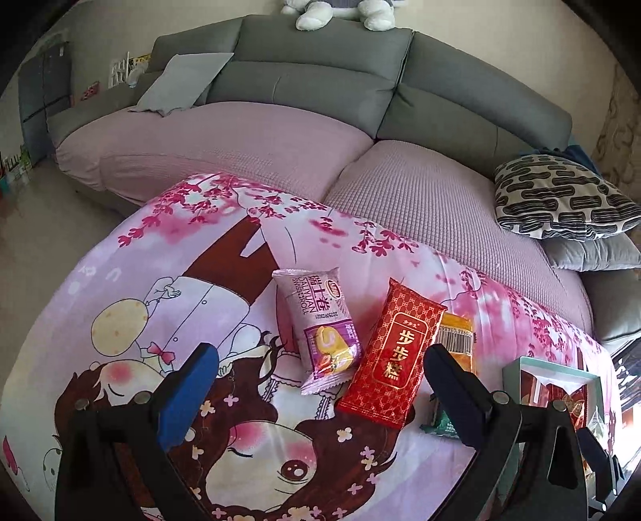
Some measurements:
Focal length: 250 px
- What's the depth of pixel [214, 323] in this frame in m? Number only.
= 0.194
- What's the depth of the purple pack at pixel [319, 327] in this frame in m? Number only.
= 0.185
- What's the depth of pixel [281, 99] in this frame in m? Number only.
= 0.726
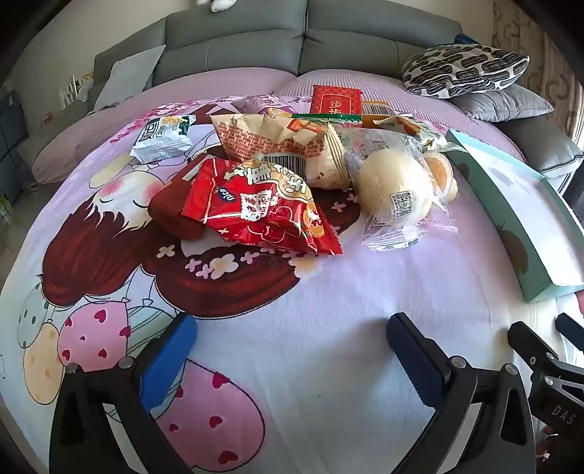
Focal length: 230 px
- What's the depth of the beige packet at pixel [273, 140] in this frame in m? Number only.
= 0.129
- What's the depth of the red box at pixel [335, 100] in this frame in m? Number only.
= 0.199
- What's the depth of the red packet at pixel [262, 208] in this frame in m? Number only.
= 0.106
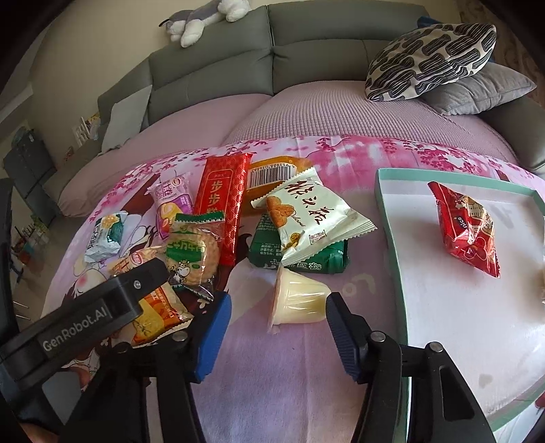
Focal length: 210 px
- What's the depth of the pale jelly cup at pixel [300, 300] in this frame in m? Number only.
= 0.118
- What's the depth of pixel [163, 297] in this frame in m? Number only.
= 0.140
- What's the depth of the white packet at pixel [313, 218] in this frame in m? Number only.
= 0.137
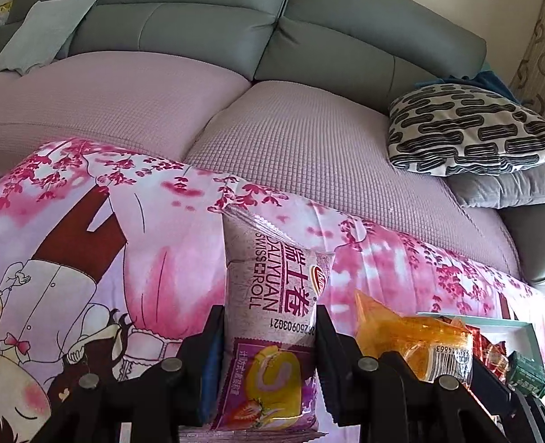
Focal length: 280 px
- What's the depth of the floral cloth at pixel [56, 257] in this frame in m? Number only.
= 0.189
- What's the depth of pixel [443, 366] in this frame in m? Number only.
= 0.122
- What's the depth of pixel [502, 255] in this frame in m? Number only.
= 0.429
